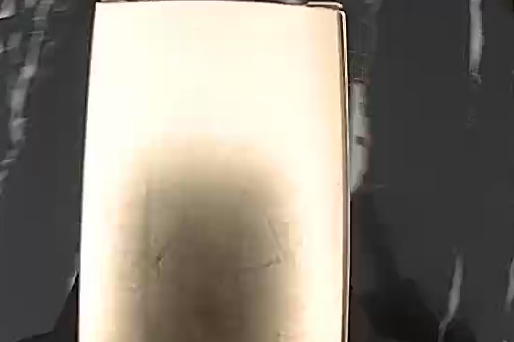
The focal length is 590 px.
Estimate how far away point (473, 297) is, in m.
0.226
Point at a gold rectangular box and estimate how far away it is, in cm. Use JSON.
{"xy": [211, 324], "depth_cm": 9.1}
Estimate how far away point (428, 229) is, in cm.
23.3
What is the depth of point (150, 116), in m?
0.096
